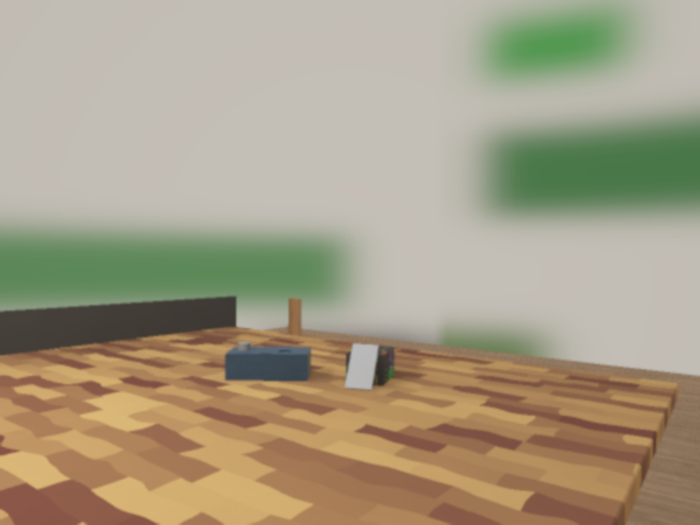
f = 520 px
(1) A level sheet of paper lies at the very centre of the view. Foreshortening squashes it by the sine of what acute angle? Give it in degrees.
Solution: 0°
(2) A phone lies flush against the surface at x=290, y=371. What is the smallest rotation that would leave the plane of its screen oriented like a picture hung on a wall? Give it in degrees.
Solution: 0°
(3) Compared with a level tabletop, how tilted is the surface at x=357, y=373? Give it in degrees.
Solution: 54°
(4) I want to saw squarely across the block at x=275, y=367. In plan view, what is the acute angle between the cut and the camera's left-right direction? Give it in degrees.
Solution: 90°
